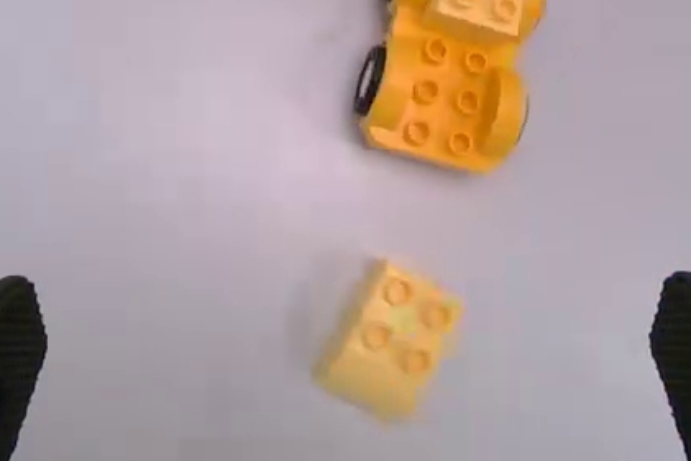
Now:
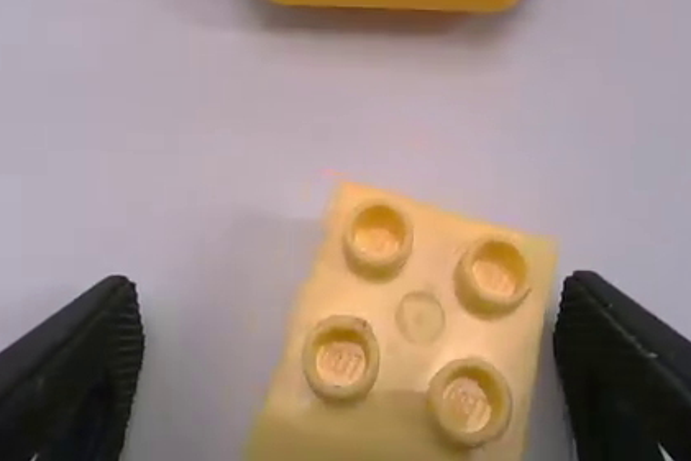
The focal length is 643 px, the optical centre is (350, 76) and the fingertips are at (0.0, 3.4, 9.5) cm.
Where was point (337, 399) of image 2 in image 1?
[372, 348]
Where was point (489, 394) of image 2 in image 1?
[424, 359]
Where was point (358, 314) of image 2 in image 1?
[388, 322]
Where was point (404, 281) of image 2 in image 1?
[405, 310]
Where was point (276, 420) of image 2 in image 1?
[352, 351]
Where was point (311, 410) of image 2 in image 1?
[362, 349]
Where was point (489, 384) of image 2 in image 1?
[425, 356]
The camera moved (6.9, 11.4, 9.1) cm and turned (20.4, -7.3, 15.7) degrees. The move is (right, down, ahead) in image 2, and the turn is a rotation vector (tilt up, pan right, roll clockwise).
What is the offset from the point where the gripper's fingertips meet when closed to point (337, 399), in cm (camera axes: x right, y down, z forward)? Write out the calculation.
Same point in image 1: (372, 348)
Lens distortion: small
With the camera's turn undone = (372, 348) rotated by (-20.4, 7.3, -15.7) degrees = (604, 655)
Disparity in x = 604 - 337 = 267 px
Pixels from centre = 604 - 350 = 254 px
Depth = (focal length · move right - pixels from centre · move ahead) / disparity = (643 · 6.9 - 254 · 9.1) / 267 = (4436.7 - 2311.4) / 267 = 2125.3 / 267 = 8.0 cm
Right of the camera = (x - centre x) · depth / focal length = (337 - 350) · 8.0 / 643 = -0.2 cm
Down from the camera = (y - centre y) · depth / focal length = (399 - 76) · 8.0 / 643 = 4.0 cm
Offset = (right, down, depth) - fingertips = (-0.2, 4.0, 8.0) - (0.0, 3.4, 9.5) = (-0.2, 0.6, -1.5) cm
Would the fingertips close on that exact spot? yes
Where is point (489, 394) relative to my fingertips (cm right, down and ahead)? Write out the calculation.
Same point in image 1: (424, 359)
Lens distortion: small
With the camera's turn undone = (424, 359) rotated by (-20.4, 7.3, -15.7) degrees = (676, 658)
Disparity in y = 658 - 394 = 264 px
Pixels from centre = 658 - 76 = 582 px
Depth = (focal length · move down - pixels from centre · move ahead) / disparity = (643 · 11.4 - 582 · 9.1) / 264 = (7330.2 - 5296.2) / 264 = 2034 / 264 = 7.7 cm
Right of the camera = (x - centre x) · depth / focal length = (489 - 350) · 7.7 / 643 = 1.7 cm
Down from the camera = (y - centre y) · depth / focal length = (394 - 76) · 7.7 / 643 = 3.8 cm
Offset = (right, down, depth) - fingertips = (1.7, 3.8, 7.7) - (0.0, 3.4, 9.5) = (1.7, 0.4, -1.8) cm
Would the fingertips close on that exact spot? yes
